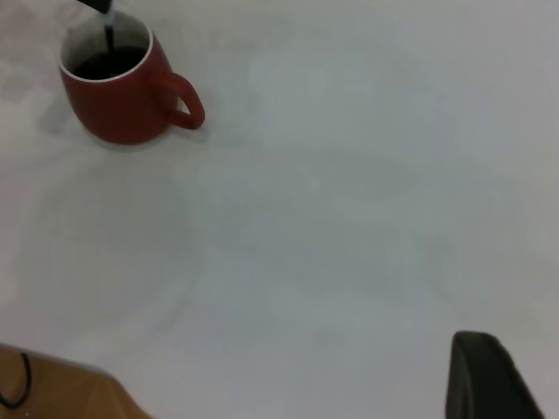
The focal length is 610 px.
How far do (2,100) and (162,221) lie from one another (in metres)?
0.21

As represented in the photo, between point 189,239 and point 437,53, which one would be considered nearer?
point 189,239

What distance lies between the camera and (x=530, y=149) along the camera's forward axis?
0.56 metres

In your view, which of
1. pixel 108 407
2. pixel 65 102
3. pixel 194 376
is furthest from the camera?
pixel 108 407

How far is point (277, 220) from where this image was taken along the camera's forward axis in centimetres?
53.1

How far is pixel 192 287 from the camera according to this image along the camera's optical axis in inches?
19.72

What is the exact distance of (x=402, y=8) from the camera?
0.66m

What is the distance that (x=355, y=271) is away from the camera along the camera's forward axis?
0.51 m

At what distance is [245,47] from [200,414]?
0.36 m

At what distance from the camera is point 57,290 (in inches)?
19.76

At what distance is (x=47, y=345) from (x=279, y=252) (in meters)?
0.19

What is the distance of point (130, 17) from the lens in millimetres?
532

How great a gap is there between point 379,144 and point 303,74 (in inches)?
4.33

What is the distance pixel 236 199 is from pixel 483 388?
17.73 inches

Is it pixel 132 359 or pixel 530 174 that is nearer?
pixel 132 359

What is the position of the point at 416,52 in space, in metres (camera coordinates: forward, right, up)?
(0.624, 0.140, 0.160)

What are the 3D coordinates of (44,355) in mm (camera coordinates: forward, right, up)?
(476, -178, -111)

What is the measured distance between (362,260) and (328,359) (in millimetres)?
89

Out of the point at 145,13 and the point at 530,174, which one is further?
the point at 145,13

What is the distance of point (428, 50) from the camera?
0.62 metres

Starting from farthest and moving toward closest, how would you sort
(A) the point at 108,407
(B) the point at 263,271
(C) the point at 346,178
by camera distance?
(A) the point at 108,407 > (C) the point at 346,178 > (B) the point at 263,271

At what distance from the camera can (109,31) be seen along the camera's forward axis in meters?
0.54

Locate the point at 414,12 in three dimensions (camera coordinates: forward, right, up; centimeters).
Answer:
(65.2, 14.3, 20.9)
